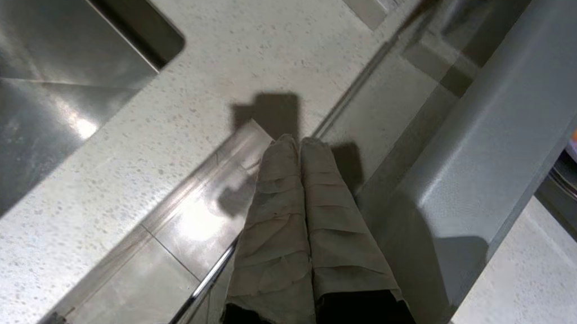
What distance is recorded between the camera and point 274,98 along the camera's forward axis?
14.39 inches

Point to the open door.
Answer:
(486,134)

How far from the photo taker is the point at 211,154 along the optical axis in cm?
36.3

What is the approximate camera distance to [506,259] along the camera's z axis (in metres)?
0.41

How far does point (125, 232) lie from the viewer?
0.35 metres

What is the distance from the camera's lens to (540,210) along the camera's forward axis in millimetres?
426

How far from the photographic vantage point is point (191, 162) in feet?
1.18

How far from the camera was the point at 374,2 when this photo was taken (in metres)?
0.36

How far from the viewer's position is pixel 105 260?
1.152 ft
